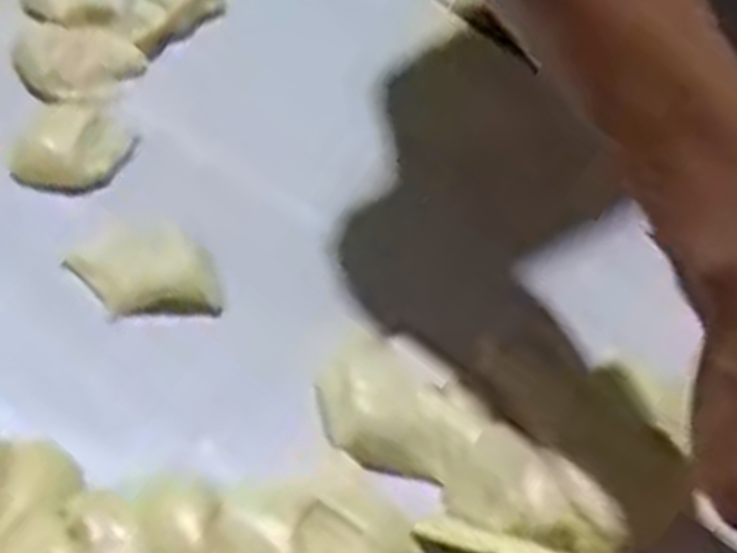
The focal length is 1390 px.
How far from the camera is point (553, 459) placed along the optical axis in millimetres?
566

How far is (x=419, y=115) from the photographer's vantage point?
2.168ft

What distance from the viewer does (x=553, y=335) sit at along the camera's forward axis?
601 mm

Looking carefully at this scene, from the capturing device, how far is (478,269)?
0.61 metres

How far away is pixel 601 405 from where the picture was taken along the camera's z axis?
0.59 meters

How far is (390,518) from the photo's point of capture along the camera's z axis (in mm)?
534

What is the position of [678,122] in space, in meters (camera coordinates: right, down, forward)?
(0.100, -0.049, 0.476)

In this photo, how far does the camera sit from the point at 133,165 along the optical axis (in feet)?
2.15

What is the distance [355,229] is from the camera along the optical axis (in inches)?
24.94

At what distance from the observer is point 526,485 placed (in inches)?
21.68

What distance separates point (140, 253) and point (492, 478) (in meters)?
0.17

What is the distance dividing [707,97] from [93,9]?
36.3 cm

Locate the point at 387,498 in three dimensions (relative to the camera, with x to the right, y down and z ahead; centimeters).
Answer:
(0.7, 8.6, 53.8)

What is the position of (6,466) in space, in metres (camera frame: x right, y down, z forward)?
(-0.135, 0.071, 0.505)
